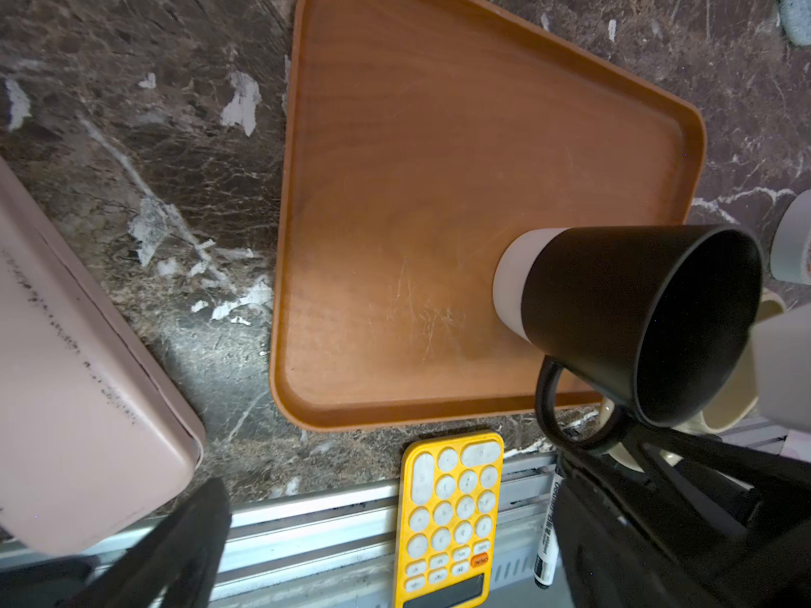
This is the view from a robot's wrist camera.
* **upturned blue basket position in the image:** No upturned blue basket in view.
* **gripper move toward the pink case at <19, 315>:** 5.1in left, 1.2in up, 1.8in forward.
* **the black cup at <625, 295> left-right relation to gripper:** Right.
